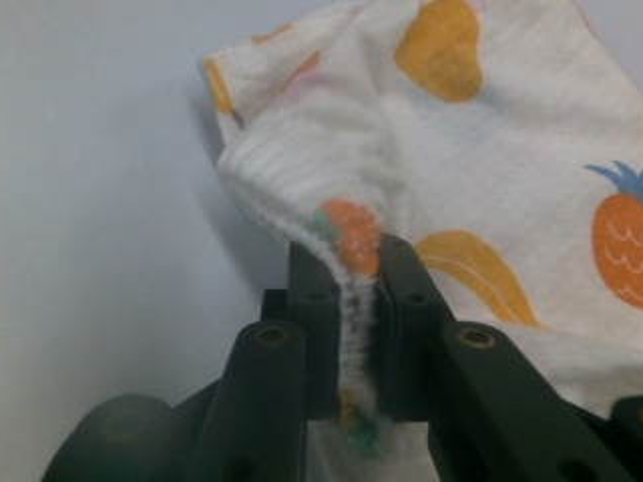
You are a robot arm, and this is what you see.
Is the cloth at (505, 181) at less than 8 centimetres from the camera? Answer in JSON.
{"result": false}

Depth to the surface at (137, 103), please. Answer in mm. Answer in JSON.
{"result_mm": 127}

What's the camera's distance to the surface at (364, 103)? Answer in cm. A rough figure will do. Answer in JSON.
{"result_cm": 10}

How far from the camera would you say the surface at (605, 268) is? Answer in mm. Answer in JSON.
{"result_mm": 100}

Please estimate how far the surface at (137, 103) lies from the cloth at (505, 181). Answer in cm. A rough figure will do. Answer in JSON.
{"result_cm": 10}

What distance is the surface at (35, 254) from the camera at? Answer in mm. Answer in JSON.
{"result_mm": 107}

